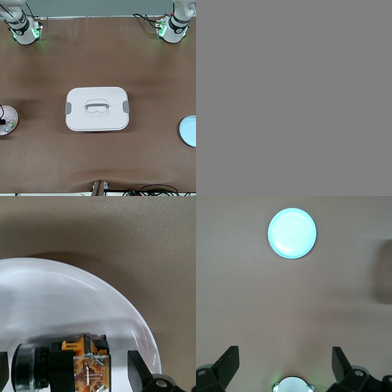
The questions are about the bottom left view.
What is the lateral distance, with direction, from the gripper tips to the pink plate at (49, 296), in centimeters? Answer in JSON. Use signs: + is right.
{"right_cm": -1.3}
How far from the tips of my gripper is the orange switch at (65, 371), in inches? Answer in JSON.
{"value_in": 1.2}
